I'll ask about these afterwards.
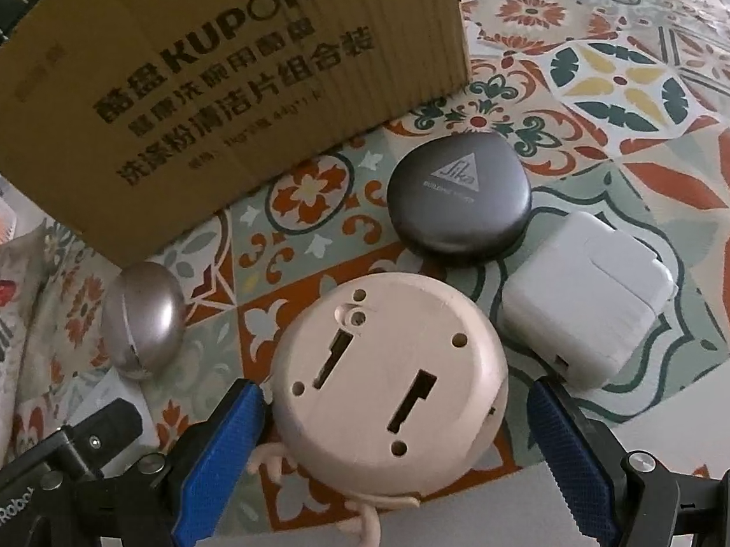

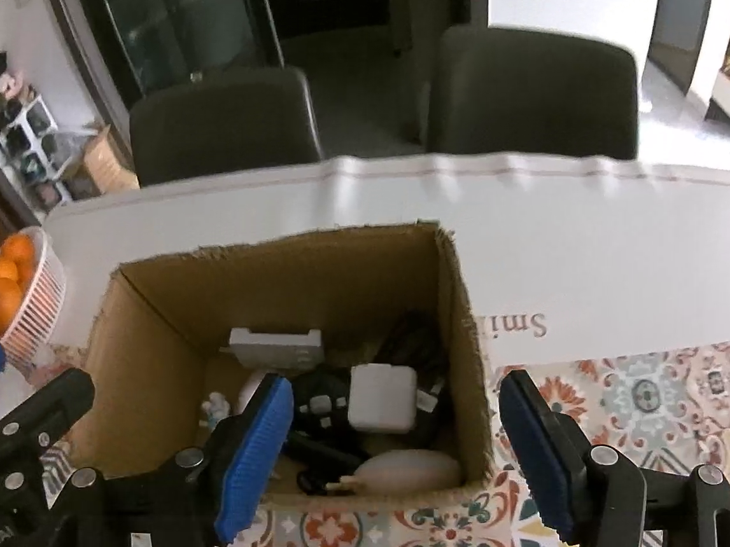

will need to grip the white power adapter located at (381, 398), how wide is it Something like 4.3 cm.
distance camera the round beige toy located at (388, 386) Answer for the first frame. The camera is 10.1 cm from the round beige toy located at (388, 386).
